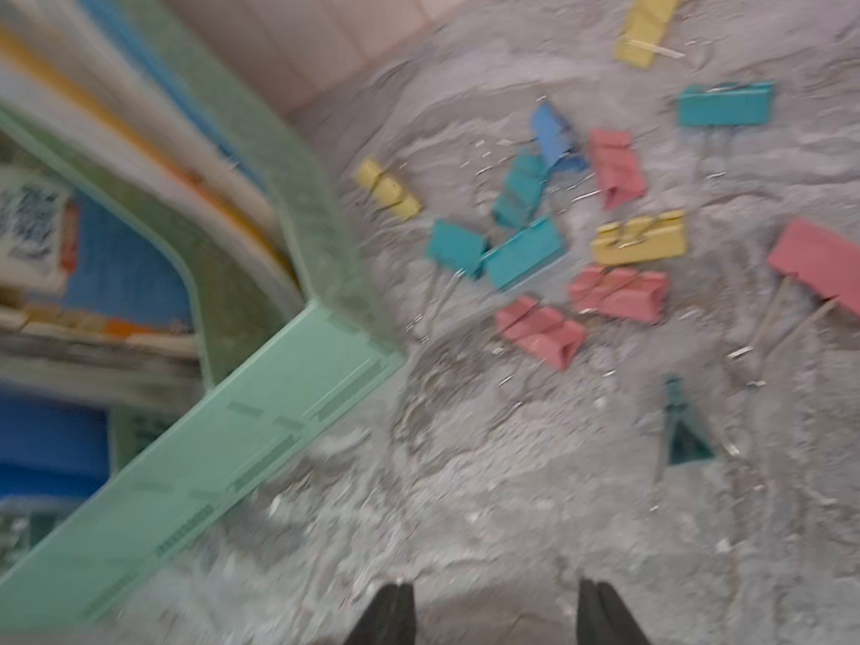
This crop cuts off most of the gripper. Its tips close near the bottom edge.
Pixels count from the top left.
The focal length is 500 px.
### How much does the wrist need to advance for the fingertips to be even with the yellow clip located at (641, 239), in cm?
22.0 centimetres.

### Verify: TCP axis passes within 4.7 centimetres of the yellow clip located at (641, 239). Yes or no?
no

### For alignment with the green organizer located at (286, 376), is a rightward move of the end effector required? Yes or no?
no

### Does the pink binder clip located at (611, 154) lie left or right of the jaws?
Looks like right.

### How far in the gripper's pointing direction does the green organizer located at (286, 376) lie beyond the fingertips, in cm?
Approximately 19.6 centimetres.

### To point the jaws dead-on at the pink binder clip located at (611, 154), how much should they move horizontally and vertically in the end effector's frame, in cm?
Move the gripper 6.9 centimetres right and 3.3 centimetres up.

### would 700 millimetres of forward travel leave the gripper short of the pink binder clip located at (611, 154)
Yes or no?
no

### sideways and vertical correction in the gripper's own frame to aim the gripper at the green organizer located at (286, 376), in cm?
The alignment correction needed for the green organizer located at (286, 376) in gripper coordinates is 13.2 centimetres left and 7.6 centimetres down.

